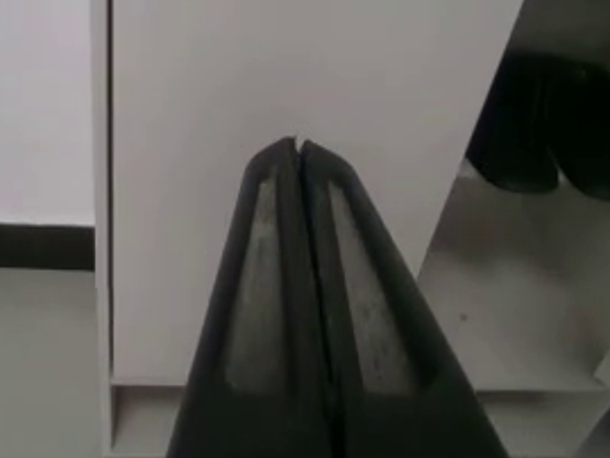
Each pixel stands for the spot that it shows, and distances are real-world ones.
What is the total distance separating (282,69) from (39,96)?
0.325 metres

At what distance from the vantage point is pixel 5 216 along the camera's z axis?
68.4 centimetres

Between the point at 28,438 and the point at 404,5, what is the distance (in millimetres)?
476

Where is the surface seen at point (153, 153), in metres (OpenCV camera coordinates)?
(-0.081, -0.040, 0.383)

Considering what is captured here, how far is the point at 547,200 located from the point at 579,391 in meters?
0.185

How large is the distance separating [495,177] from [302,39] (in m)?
0.204

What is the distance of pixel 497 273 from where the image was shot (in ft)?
2.279

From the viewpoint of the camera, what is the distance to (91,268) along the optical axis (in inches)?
28.89

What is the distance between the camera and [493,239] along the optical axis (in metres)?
0.722

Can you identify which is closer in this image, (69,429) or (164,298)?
(164,298)

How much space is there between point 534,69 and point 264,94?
0.299 metres

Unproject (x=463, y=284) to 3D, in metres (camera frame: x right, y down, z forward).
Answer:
(0.139, 0.049, 0.678)

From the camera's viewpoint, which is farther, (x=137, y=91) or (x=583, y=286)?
(x=583, y=286)

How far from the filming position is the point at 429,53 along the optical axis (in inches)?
14.74

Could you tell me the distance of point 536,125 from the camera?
55.0 centimetres

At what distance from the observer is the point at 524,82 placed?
57.7 cm

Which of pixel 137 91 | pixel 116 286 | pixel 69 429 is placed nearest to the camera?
pixel 137 91

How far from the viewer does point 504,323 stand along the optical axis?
0.658 meters

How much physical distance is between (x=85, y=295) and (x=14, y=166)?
0.482 ft

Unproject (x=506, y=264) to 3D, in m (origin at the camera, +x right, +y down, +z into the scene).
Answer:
(0.183, 0.032, 0.703)

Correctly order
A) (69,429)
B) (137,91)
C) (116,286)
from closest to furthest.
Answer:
1. (137,91)
2. (116,286)
3. (69,429)

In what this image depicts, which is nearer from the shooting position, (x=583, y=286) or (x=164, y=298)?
(x=164, y=298)

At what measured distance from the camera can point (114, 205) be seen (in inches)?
15.86
